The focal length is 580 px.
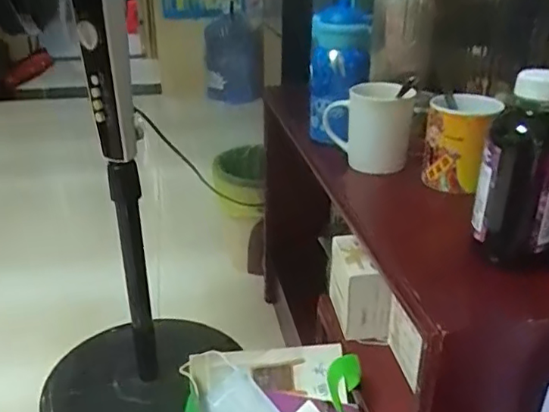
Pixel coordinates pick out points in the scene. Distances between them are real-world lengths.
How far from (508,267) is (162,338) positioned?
88.8 centimetres

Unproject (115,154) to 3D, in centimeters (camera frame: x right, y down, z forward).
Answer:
(-24.3, -7.9, 87.9)

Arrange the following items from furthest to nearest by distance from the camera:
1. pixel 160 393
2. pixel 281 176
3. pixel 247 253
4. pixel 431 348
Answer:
pixel 247 253 > pixel 281 176 > pixel 160 393 > pixel 431 348

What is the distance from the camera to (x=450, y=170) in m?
0.683

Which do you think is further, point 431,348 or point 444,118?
point 444,118

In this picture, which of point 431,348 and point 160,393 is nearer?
point 431,348

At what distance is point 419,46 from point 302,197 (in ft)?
2.027

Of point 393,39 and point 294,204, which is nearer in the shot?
point 393,39

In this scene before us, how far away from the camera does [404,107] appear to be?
27.58 inches

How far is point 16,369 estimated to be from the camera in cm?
109.6

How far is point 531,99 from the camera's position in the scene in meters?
0.484

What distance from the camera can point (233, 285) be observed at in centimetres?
149.9

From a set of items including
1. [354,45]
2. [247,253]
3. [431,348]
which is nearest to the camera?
[431,348]

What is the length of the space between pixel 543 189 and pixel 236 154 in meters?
1.094

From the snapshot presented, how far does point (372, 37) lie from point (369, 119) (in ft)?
0.525

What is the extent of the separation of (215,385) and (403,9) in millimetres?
550

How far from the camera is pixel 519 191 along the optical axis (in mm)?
506

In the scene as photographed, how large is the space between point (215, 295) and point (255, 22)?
158.1cm

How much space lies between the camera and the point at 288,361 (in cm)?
66.5

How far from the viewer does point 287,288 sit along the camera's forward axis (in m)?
1.547

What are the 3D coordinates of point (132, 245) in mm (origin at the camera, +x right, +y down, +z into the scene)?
(-270, 74, 1090)

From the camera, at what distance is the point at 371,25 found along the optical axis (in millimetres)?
790

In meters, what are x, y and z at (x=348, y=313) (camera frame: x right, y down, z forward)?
(0.088, 0.128, 0.690)
